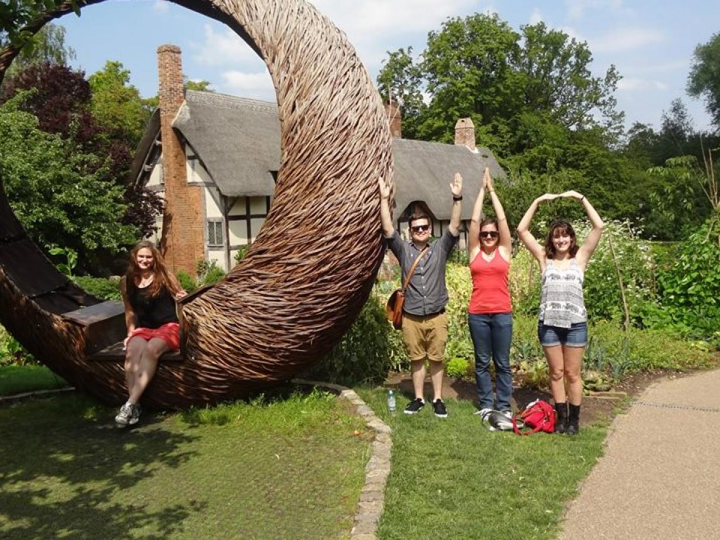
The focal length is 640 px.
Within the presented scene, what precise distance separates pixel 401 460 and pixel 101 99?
33.7 meters

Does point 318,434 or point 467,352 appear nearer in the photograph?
point 318,434

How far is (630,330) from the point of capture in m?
8.44

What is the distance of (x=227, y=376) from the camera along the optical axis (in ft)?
16.8

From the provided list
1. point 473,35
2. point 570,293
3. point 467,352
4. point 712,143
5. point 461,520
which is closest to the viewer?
point 461,520

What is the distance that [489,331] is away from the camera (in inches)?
205

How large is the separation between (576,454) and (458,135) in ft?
97.1

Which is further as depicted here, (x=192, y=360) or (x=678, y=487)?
(x=192, y=360)

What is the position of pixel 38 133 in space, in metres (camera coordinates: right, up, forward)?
(-8.86, 3.77, 18.10)

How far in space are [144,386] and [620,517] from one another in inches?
143

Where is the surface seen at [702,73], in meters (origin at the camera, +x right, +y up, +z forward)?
(30.69, 17.63, 55.72)

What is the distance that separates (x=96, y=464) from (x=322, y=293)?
6.35ft

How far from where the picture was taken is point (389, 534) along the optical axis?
10.9 feet

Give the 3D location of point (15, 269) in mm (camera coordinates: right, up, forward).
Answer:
(-3157, 3, 6032)

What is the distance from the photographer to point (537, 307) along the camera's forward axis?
9.68m

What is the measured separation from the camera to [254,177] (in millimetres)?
19190

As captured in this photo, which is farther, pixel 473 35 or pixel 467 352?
pixel 473 35

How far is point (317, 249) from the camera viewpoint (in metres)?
4.69

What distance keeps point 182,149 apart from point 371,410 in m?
16.9

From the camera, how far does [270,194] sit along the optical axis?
19.5m

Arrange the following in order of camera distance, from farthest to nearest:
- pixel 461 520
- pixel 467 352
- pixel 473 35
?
1. pixel 473 35
2. pixel 467 352
3. pixel 461 520

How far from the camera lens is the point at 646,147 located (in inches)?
2112

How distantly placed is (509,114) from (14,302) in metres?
39.2
